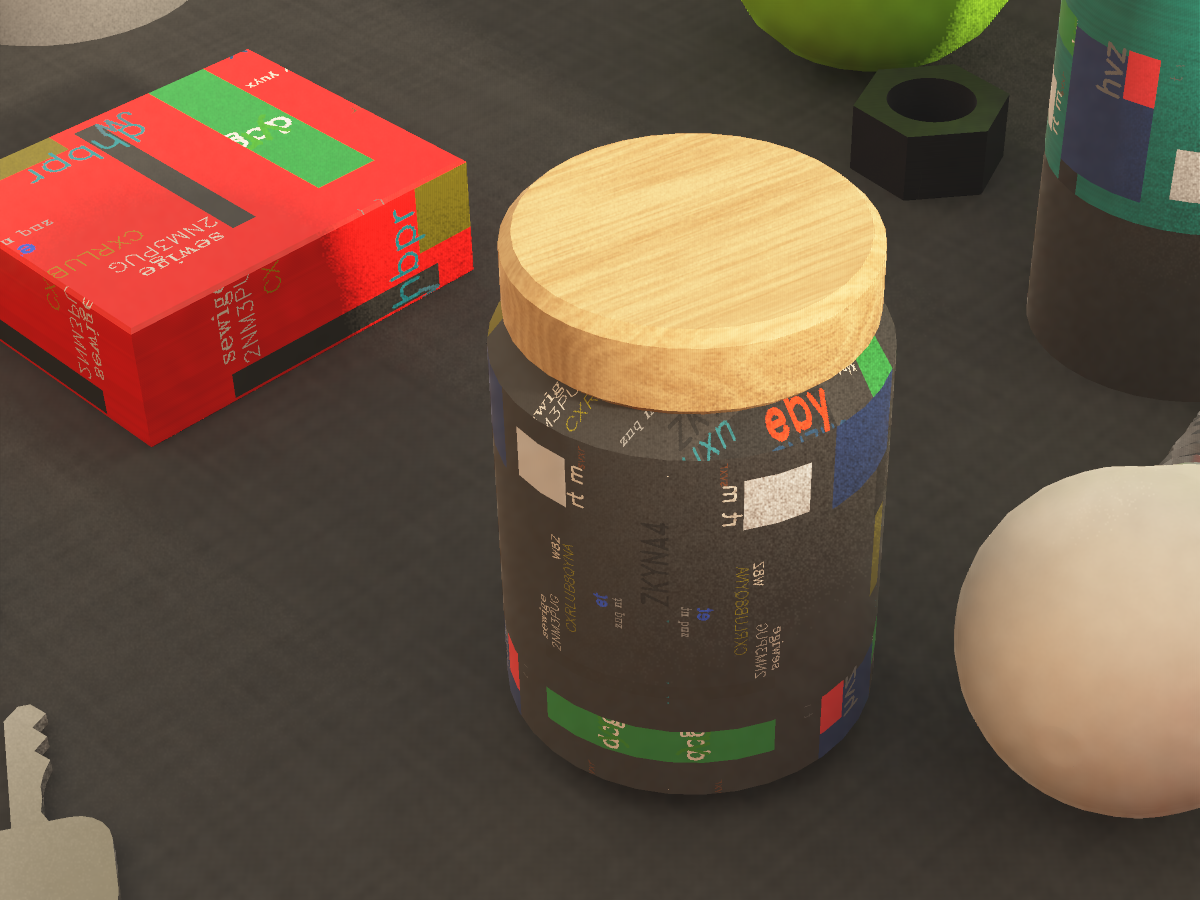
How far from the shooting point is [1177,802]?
0.346m

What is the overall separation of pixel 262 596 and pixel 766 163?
0.132 meters

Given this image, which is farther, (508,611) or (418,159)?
(418,159)

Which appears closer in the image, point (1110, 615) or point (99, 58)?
point (1110, 615)

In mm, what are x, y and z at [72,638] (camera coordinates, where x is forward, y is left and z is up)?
(408, 96, -34)

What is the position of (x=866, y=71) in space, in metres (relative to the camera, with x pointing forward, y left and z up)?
(0.555, -0.066, 0.093)

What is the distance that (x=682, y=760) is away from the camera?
1.187 feet

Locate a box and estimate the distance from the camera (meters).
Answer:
[218, 240], 0.459 meters

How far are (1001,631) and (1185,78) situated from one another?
127mm

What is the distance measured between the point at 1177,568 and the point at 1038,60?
264mm

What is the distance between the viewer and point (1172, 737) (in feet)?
1.101

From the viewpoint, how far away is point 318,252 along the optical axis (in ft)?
1.515

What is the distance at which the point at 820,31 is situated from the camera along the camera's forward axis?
1.768 feet

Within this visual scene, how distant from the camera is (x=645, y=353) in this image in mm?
316

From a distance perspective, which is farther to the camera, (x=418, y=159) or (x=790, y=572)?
(x=418, y=159)

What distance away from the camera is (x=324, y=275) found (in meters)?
0.466

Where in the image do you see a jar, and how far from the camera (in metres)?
(691, 458), 0.324 metres

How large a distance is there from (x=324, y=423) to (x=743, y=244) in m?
0.150

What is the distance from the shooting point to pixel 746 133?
54.6 cm
